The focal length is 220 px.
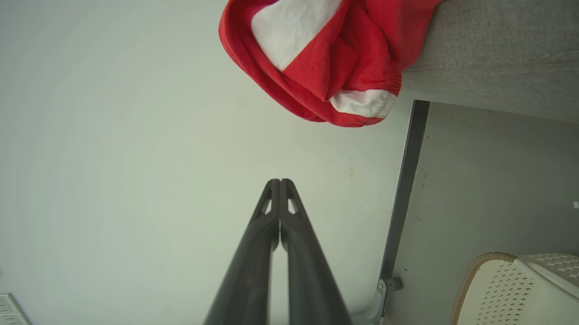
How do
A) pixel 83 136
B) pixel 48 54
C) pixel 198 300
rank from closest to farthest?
pixel 48 54, pixel 83 136, pixel 198 300

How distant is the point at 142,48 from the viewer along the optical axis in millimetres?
446

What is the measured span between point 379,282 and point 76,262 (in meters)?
1.004

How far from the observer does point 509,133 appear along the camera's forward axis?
42.0 cm

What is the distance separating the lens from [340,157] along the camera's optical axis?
24.66 inches

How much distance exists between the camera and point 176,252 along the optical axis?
67.4 centimetres

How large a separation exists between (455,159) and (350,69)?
20.92 inches

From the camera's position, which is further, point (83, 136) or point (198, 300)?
point (198, 300)

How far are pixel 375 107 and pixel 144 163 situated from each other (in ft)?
1.830

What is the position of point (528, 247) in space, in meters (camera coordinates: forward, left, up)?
(0.401, -0.462, -0.134)

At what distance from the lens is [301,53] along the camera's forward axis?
15.5 centimetres

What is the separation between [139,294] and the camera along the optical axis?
0.719 meters

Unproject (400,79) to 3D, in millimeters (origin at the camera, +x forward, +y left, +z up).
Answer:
(175, -89, 78)

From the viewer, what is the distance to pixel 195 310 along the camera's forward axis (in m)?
0.797

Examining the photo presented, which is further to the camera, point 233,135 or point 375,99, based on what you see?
point 233,135

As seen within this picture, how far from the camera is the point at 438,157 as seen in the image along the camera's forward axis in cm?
59.9

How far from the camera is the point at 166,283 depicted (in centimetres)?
72.0

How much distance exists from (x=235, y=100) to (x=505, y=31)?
477mm

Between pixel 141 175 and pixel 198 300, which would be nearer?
pixel 141 175

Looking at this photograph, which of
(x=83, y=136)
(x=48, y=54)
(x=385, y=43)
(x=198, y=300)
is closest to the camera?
(x=385, y=43)

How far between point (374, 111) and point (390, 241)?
2.415 ft

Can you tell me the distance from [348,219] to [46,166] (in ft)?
2.641

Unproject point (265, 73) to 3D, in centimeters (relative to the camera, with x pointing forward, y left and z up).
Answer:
(18.2, 1.8, 8.5)
